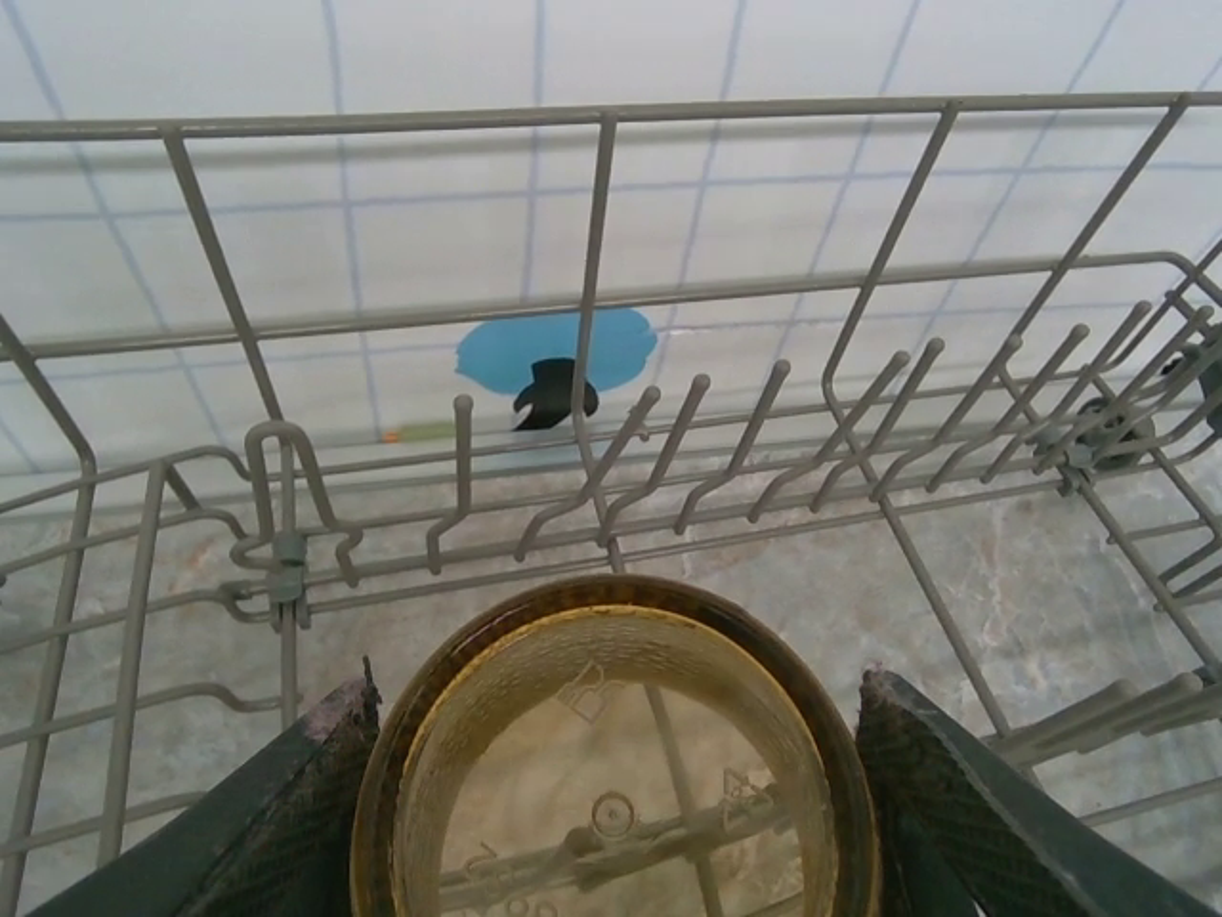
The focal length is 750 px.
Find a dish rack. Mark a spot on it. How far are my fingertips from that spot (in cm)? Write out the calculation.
Where the fingertips would meet: pixel (619, 720), depth ≈ 9.6 cm
Dish rack: pixel (1127, 405), depth ≈ 32.6 cm
Ahead = object depth - fingertip depth = 32.6 - 9.6 = 23.0 cm
Right of the fingertips ≈ 22.7 cm
Down from the fingertips ≈ -5.8 cm
Total distance = sqrt(ahead^2 + right^2 + down^2) = sqrt(23.0^2 + 22.7^2 + (-5.8)^2) = 32.8 cm
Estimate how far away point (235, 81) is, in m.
0.223
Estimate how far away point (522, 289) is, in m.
0.307
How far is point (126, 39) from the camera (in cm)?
20.9
